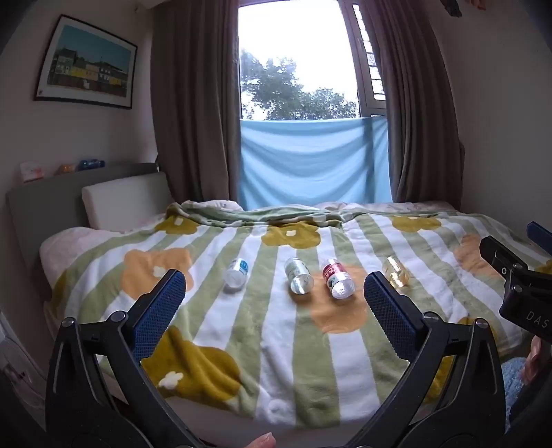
The camera sees the point at <360, 63> at a depth of 117.8cm.
The point at <244, 231> sits 93.2cm from the camera.
Checking the point at <246, 39> against the point at <345, 360>, the one with less depth is the point at <345, 360>.
The actual distance between the point at <264, 179> and the point at <360, 63> is close to 113.6cm.
The point at <246, 39> and the point at <174, 336> are 179.2cm apart.
The point at <326, 107> is at a depth of 133.4cm.
